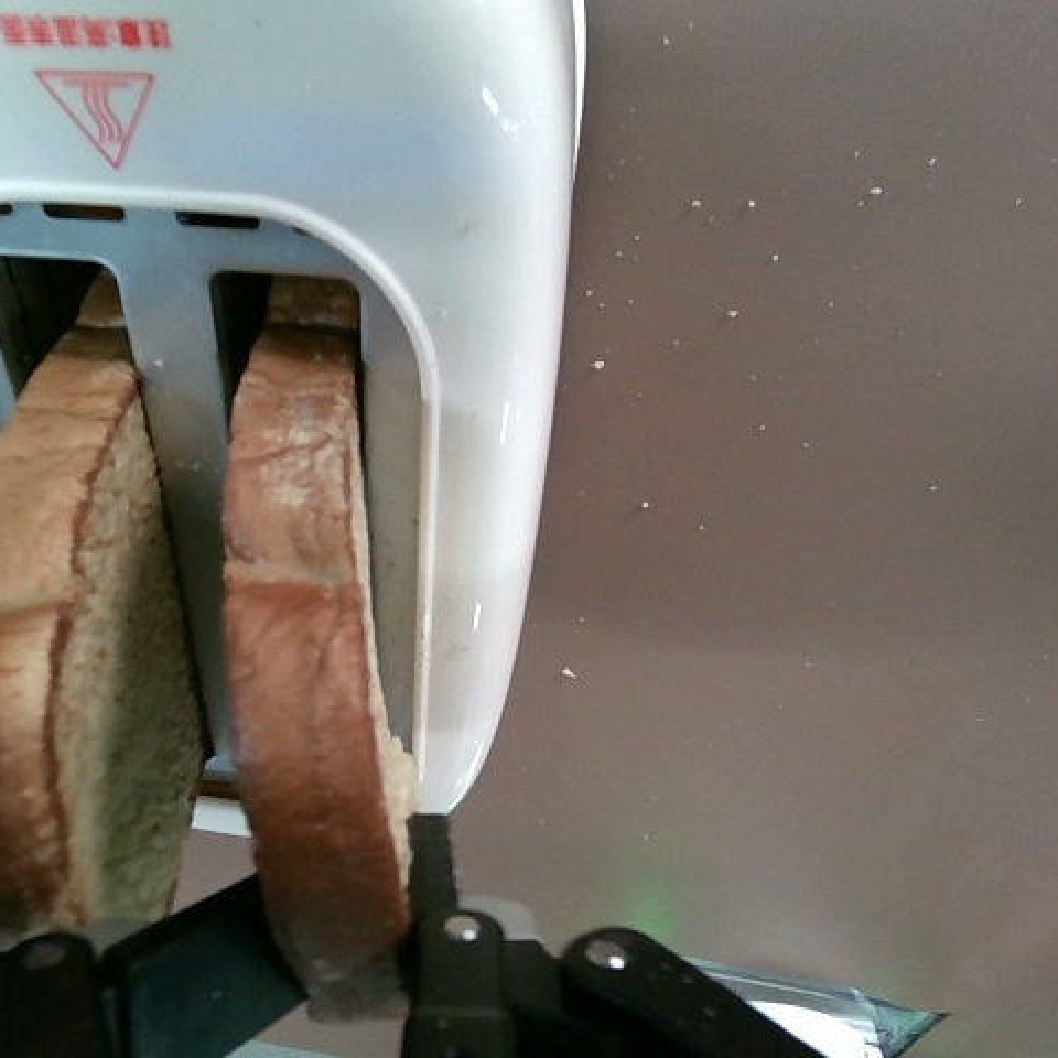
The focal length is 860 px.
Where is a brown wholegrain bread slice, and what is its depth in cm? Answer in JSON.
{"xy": [327, 776], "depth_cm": 11.2}
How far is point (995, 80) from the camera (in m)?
0.241
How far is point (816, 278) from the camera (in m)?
0.280
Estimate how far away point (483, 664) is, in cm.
18.2
